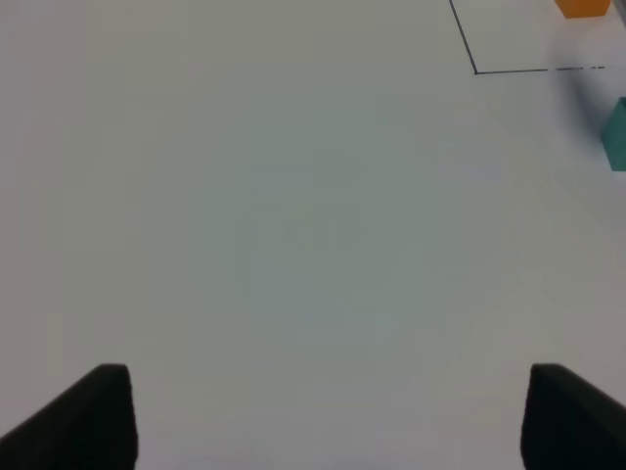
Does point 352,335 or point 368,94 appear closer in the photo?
point 352,335

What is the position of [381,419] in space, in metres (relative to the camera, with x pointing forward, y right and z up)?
(0.332, 0.039, -0.104)

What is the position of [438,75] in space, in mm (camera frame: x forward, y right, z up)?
(535, 113, 139)

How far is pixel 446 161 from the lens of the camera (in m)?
0.465

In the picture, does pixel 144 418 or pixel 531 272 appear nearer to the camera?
pixel 144 418

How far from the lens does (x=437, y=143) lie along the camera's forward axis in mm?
478

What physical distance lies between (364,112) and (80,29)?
0.977ft

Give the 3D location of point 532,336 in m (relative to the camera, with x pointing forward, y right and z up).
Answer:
(0.365, 0.134, -0.064)

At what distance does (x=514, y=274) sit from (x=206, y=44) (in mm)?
357

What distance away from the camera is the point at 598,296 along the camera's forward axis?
0.383 meters

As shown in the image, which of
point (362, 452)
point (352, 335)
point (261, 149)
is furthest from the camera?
point (261, 149)

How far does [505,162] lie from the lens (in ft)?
1.520

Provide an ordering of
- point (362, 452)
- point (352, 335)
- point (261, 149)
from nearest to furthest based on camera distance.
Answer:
point (362, 452) < point (352, 335) < point (261, 149)

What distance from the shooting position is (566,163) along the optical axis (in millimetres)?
462

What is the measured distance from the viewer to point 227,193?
1.458ft

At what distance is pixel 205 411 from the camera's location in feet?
1.102

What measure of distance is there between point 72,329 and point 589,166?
0.386 meters

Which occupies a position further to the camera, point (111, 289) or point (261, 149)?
point (261, 149)

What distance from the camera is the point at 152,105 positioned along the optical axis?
51.1 cm

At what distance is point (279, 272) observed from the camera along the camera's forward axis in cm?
39.7

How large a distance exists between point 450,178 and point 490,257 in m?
0.076

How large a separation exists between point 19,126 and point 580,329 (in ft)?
1.472

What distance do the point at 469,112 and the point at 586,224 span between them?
0.139m
